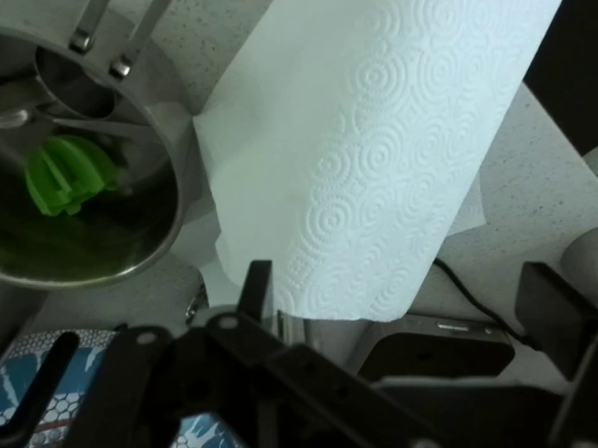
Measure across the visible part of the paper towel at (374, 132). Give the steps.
Physical size ≈ 17.3 cm
Edges: (231, 63), (472, 180)
Apparent size = √((472 - 231)² + (180 - 63)²) = 268 px
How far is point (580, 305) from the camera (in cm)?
12.7
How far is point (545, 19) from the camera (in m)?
0.263
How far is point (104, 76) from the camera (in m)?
0.224
